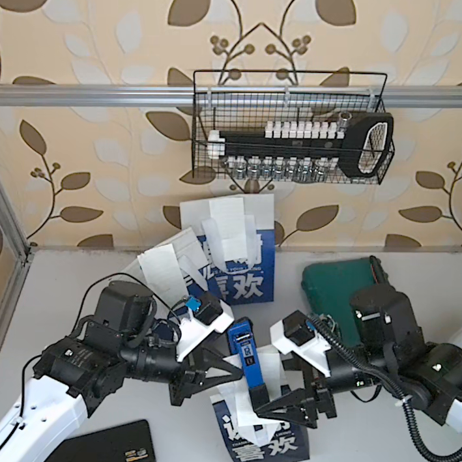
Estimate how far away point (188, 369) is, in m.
0.60
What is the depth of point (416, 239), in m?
1.25
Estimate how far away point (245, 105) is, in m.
0.94
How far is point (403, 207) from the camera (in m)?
1.16
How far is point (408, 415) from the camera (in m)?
0.53
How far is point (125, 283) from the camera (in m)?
0.60
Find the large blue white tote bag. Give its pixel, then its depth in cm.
(239, 283), 106.4 cm
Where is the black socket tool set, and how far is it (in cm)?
(362, 144), 85.5 cm
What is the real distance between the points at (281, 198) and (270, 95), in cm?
26.4
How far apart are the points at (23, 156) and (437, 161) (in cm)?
92.0
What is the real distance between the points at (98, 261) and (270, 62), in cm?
63.5
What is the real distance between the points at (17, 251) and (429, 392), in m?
1.06
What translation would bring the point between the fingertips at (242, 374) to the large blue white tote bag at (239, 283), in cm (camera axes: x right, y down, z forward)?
1.1, -14.1, 38.4
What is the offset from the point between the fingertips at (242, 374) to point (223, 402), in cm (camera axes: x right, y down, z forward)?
-2.7, 5.1, 5.0
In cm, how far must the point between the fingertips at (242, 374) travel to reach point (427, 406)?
24.7
